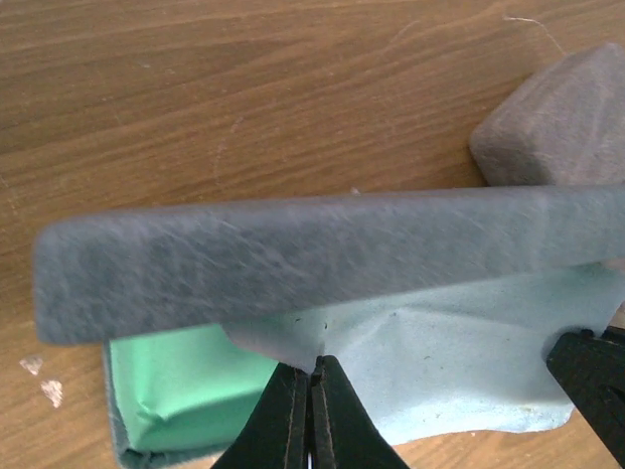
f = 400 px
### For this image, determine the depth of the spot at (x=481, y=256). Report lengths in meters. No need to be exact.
0.08 meters

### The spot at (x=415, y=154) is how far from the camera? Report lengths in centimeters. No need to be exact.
17 centimeters

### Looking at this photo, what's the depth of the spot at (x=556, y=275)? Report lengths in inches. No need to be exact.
5 inches

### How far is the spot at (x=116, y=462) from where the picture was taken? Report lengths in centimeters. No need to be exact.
13 centimeters

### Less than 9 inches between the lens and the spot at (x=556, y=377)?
yes

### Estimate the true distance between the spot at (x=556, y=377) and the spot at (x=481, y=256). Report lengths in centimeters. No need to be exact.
7 centimeters

